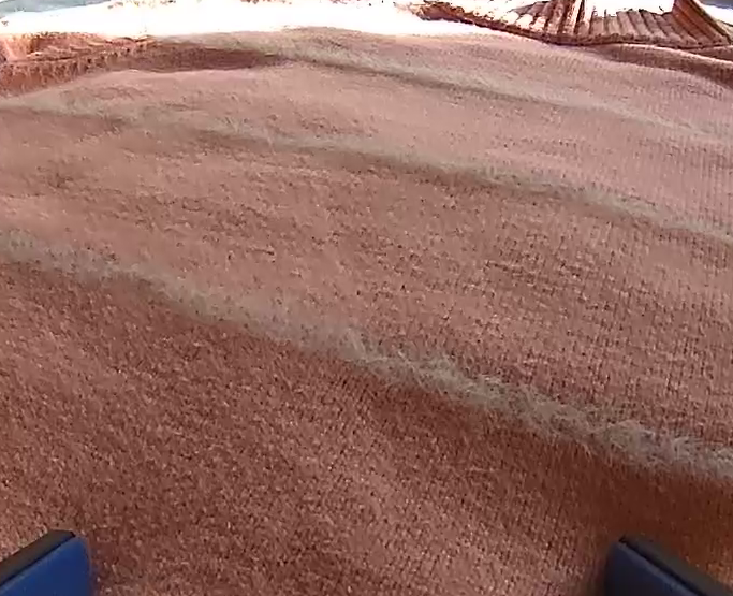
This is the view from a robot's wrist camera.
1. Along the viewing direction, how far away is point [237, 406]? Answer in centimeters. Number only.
16.8
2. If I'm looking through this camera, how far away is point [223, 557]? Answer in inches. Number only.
5.4
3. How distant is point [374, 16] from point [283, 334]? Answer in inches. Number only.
10.4
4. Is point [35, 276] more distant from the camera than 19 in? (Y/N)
N
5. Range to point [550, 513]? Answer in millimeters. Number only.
143
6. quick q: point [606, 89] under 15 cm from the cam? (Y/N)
N
